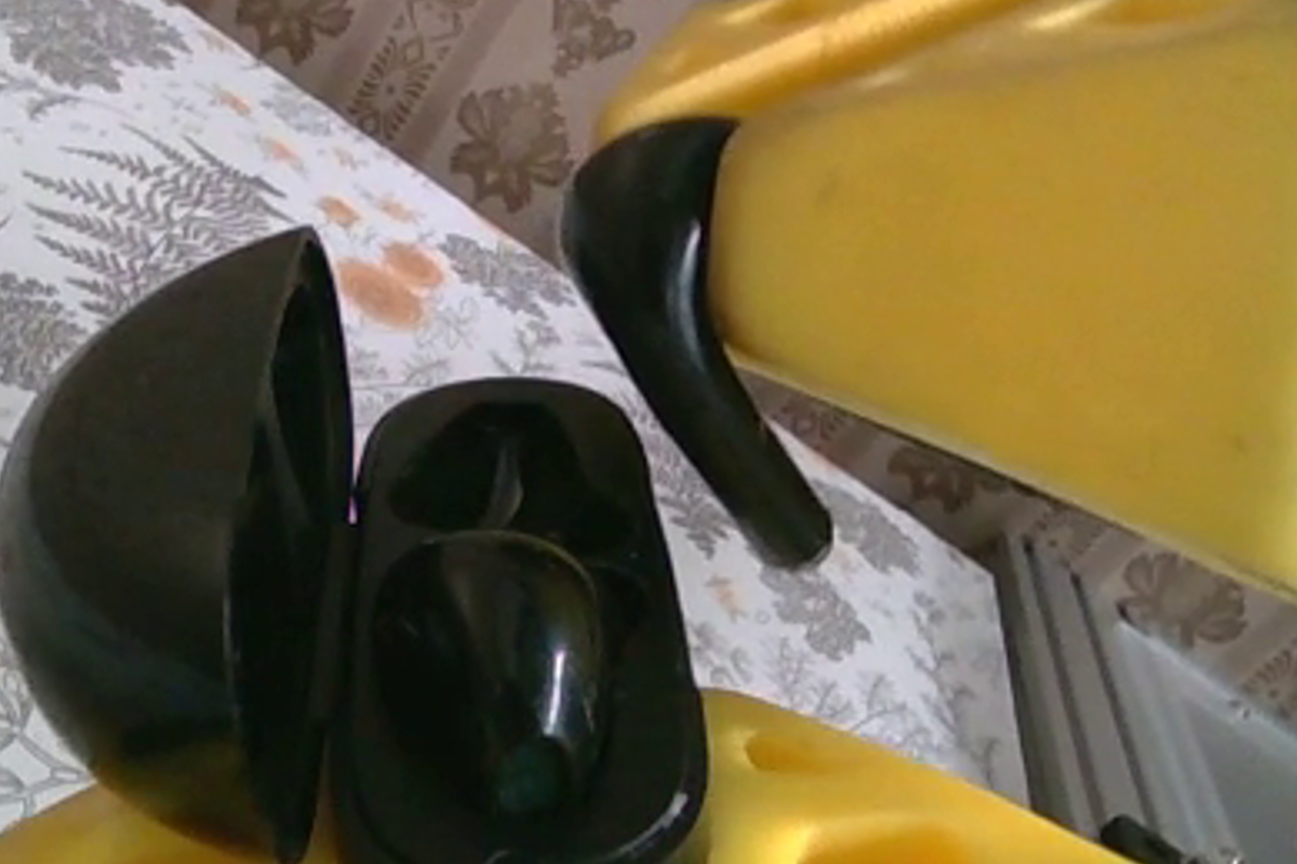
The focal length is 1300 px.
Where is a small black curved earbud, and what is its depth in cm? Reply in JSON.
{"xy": [491, 618], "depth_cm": 6.4}
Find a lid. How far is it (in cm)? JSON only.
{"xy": [178, 475], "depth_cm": 6.4}
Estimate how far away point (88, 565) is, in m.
0.061
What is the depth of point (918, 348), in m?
0.078
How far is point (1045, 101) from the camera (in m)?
0.074
